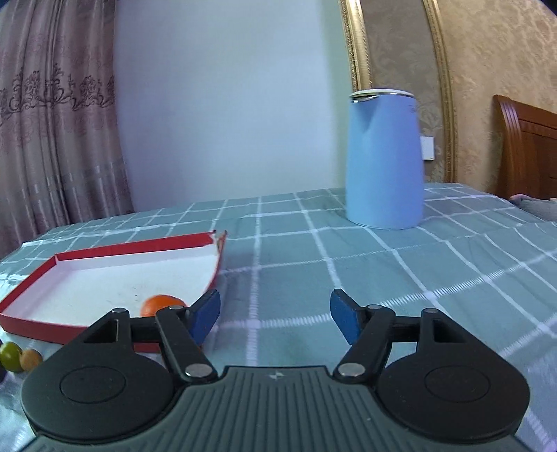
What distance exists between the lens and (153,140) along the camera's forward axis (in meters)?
1.18

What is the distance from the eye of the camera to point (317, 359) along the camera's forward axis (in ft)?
0.59

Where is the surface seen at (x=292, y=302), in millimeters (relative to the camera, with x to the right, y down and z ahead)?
(18, 70, 254)

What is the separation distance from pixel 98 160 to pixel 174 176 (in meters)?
0.45

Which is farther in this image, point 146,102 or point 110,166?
point 110,166

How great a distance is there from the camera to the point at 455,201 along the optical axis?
19.73 inches

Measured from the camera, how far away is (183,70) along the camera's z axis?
1025 mm

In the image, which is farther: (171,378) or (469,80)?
(469,80)

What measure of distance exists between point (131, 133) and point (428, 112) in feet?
4.66

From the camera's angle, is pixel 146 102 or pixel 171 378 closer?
pixel 171 378

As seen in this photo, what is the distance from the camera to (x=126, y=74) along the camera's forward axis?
3.496ft

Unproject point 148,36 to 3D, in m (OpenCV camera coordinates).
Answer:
(-0.677, -1.045, 0.972)

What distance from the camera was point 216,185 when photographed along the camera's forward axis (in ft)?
3.95

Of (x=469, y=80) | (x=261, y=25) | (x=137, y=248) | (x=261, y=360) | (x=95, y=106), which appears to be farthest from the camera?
(x=95, y=106)

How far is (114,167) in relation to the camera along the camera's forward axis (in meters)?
1.23

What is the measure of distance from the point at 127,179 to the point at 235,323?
1.39 m

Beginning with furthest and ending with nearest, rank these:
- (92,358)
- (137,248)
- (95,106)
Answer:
(95,106)
(137,248)
(92,358)

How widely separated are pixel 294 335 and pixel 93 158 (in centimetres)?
138.6

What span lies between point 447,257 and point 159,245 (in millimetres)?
402

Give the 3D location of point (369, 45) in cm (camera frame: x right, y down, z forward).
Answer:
(35.4, -70.2, 74.2)

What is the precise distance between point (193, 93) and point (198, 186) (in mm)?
460

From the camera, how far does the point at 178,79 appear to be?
104.3 centimetres

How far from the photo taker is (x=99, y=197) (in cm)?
114.0
